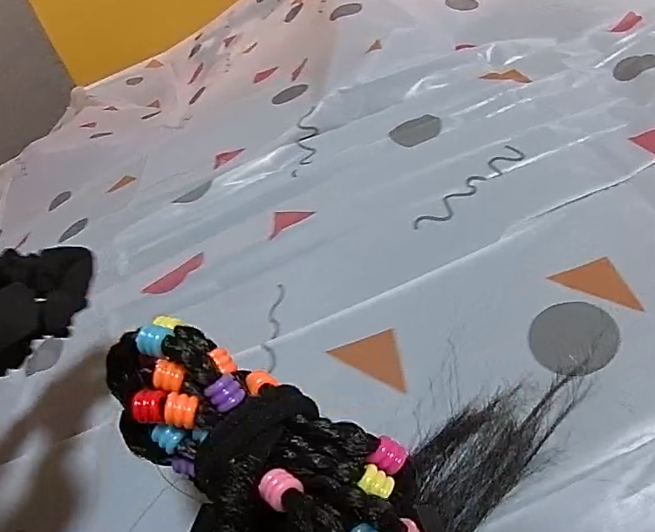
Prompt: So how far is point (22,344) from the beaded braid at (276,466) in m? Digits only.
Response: 0.125

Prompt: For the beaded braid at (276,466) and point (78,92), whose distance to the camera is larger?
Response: point (78,92)

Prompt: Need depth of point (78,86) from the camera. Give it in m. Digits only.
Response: 0.846

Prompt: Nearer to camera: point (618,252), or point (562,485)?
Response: point (562,485)

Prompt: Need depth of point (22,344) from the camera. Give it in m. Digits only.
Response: 0.172

